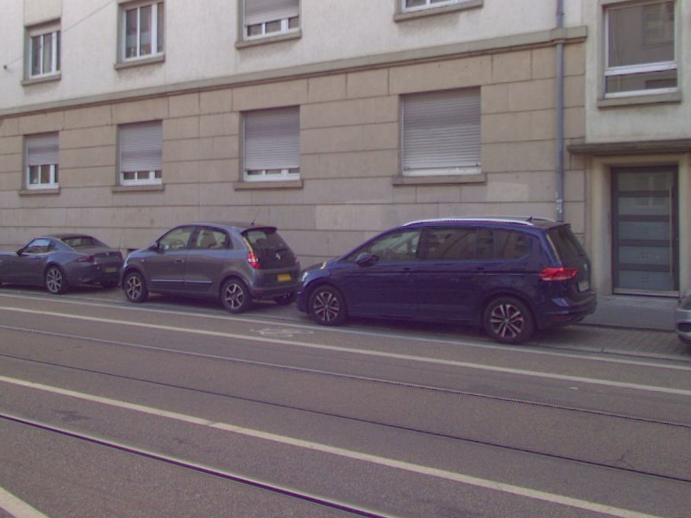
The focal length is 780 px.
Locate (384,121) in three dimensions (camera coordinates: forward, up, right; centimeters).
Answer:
(1599, 274, 76)

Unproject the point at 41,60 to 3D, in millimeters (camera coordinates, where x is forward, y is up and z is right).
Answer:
(21842, 5734, -9030)

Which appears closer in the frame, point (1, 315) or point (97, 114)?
point (1, 315)

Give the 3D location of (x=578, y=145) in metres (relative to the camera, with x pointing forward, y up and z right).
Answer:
(13.83, 1.92, 3.92)

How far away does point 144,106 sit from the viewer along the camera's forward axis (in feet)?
63.6

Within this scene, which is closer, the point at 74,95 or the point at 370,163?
the point at 370,163

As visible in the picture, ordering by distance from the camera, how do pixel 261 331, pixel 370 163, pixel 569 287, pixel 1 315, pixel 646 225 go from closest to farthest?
pixel 569 287
pixel 261 331
pixel 1 315
pixel 646 225
pixel 370 163

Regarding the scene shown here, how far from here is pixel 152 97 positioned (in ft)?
62.8

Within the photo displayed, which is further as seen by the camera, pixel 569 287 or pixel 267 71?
pixel 267 71

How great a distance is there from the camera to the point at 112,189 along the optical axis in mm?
19964

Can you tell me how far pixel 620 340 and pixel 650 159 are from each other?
12.7 feet

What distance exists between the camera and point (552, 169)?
1438cm

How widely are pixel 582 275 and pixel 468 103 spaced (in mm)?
5472

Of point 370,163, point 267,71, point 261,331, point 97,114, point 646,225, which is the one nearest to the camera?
point 261,331

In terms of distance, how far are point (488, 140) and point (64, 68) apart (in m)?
12.6

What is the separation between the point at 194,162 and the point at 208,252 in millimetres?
5466

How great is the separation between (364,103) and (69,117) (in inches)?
371

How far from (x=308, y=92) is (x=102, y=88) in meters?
6.72

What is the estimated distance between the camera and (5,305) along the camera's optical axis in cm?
1396

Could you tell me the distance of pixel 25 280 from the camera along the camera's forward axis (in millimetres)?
16227

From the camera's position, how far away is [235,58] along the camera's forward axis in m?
17.9

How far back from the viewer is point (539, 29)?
14.4 metres

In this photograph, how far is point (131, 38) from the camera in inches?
820
